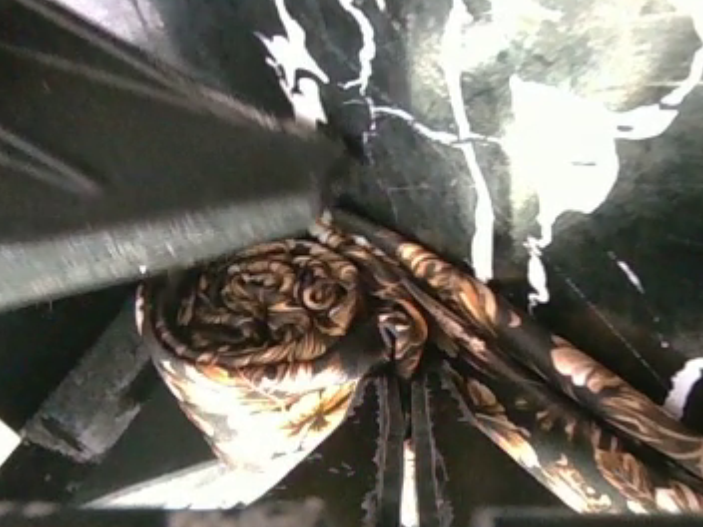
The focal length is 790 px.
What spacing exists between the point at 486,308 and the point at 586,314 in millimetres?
18

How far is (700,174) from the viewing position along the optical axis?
74 millimetres

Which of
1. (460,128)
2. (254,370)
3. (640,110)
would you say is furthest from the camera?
(254,370)

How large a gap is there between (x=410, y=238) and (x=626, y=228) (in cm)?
4.7

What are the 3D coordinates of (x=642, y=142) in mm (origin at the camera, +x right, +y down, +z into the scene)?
(29, -12, 76)

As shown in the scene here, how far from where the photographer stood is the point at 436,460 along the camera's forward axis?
94mm

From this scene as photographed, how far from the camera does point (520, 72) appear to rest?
3.24 inches

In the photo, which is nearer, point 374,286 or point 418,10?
point 418,10

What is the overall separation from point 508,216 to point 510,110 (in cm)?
1.9

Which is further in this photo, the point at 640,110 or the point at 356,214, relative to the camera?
the point at 356,214

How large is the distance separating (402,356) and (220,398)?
1.22 inches

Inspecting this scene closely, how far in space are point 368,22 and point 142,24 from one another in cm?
6.6

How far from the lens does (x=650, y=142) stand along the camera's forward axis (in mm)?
76

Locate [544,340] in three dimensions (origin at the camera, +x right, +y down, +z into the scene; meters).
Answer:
(0.029, 0.011, 0.114)

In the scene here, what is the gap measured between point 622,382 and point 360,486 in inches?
1.75

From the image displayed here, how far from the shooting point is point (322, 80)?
0.373ft

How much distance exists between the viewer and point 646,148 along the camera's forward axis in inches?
3.00

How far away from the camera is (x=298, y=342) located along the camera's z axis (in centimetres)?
13.0

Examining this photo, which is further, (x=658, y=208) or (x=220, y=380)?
(x=220, y=380)

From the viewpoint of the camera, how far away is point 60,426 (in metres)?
0.168

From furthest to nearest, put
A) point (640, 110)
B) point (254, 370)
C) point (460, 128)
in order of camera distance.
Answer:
point (254, 370) > point (460, 128) > point (640, 110)

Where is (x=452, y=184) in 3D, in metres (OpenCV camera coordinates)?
(0.014, -0.011, 0.108)

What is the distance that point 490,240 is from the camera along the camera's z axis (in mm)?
111
